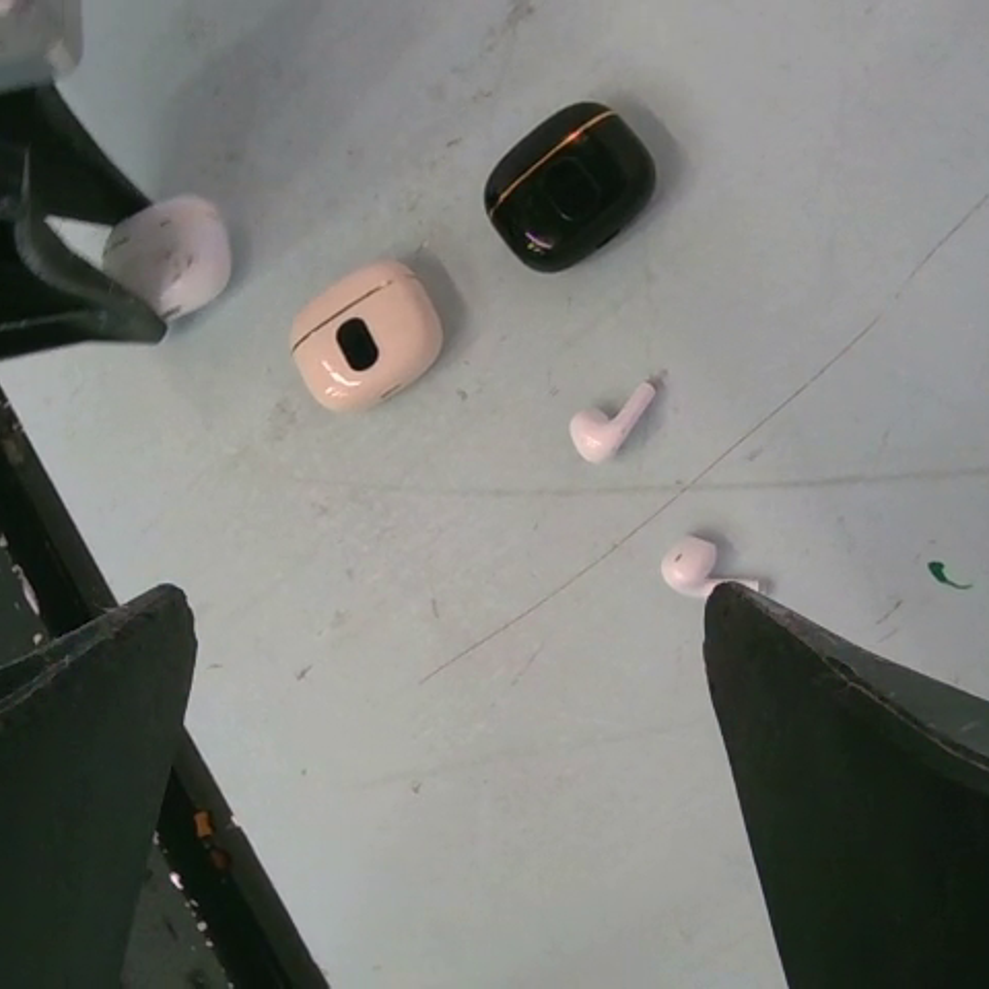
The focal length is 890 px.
The scene depth at the small black case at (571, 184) is 0.283 metres.
The Euclidean distance from the gripper fingertips to the earbud at (596, 431) is 0.150 metres.
Measured against the claw, the small black case lies right.
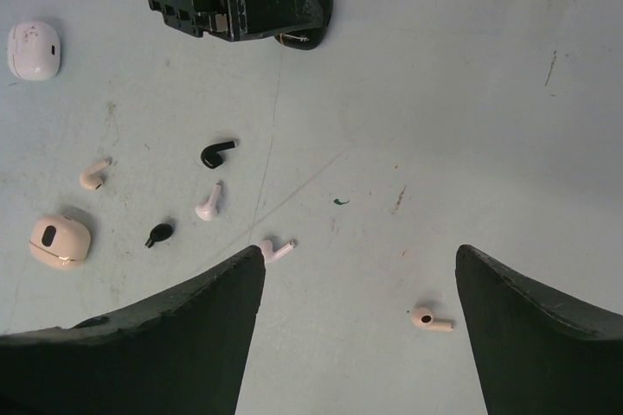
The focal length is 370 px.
The scene depth at the beige case at (59, 237) is 0.326 metres.
The Euclidean distance from the gripper fingertips to the earbud at (212, 160) is 0.209 metres.
Measured against the claw, the beige case at (59, 237) lies left.
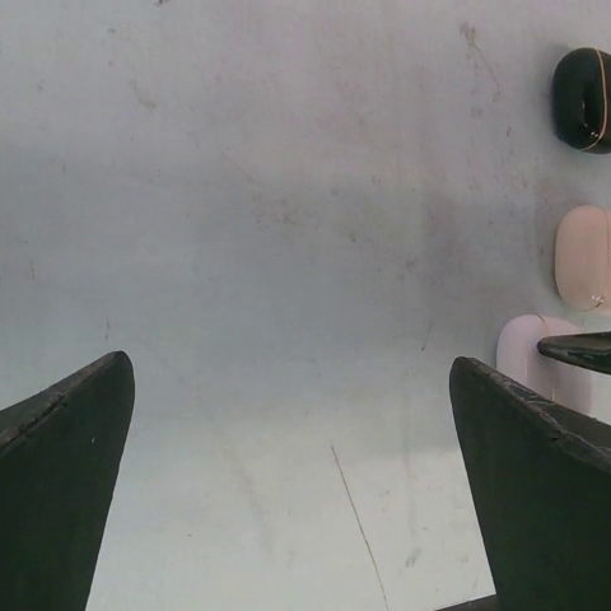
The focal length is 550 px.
The scene depth at the white charging case at (595, 236) is 0.264 metres.
The Euclidean distance from the gripper fingertips to the small black case at (591, 83) is 0.235 metres.
Measured against the claw, the white charging case at (595, 236) lies right.
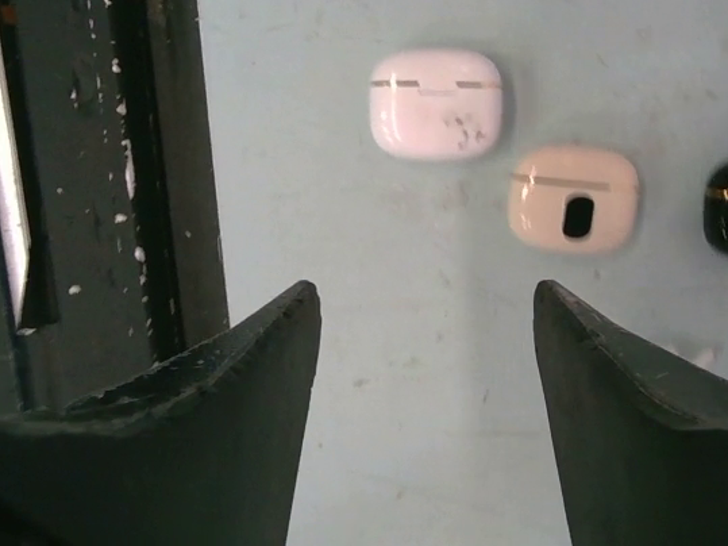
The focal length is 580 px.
The scene depth at the white charging case at (435, 85) is 0.226 metres.
